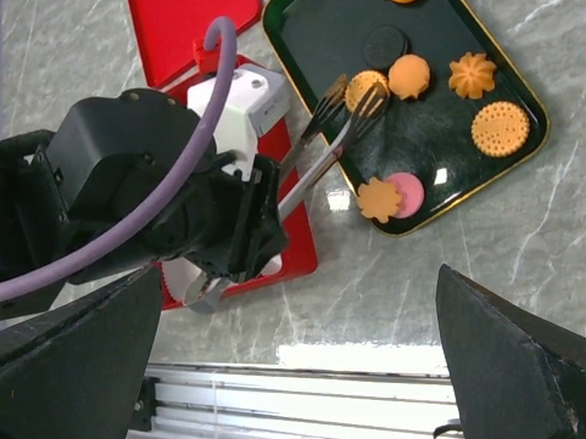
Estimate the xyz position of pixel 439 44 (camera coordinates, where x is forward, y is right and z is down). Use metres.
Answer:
(0.456, 0.142, -0.170)

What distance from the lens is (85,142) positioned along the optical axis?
216mm

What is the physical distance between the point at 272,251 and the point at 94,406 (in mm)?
307

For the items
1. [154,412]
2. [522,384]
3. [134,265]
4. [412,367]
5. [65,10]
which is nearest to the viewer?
[522,384]

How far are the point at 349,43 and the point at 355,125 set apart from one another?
0.096 metres

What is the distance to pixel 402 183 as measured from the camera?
460mm

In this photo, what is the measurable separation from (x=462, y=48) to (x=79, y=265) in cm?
38.9

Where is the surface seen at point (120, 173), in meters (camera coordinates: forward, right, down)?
(0.225, -0.080, -0.022)

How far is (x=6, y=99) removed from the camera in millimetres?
883

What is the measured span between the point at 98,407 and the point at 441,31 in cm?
45.4

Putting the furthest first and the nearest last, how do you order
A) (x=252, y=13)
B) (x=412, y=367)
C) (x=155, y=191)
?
1. (x=252, y=13)
2. (x=412, y=367)
3. (x=155, y=191)

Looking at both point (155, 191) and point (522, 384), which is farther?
point (155, 191)

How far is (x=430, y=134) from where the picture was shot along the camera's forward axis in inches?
17.90

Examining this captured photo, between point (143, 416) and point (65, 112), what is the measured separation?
488 mm

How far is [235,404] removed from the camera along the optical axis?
1.863ft

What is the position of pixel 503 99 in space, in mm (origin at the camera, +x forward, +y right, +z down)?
(420, 189, -108)

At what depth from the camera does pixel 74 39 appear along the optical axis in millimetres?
779

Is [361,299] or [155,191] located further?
[361,299]

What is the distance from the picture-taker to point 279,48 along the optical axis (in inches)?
21.38

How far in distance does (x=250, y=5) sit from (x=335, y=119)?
0.654 feet

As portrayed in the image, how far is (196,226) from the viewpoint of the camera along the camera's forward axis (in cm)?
31.2

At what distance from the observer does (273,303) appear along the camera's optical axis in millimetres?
547
